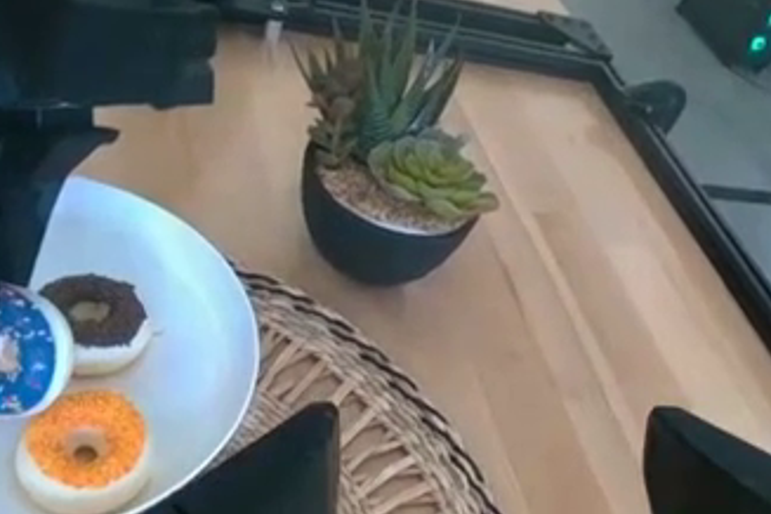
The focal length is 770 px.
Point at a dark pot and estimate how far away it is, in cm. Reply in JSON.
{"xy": [383, 255], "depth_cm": 41.4}
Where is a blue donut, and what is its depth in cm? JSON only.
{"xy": [15, 385], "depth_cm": 27.8}
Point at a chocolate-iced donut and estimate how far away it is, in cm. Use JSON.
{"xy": [100, 302], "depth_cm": 33.7}
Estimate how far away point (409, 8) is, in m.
0.671
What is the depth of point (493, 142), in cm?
60.0
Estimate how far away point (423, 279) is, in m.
0.467
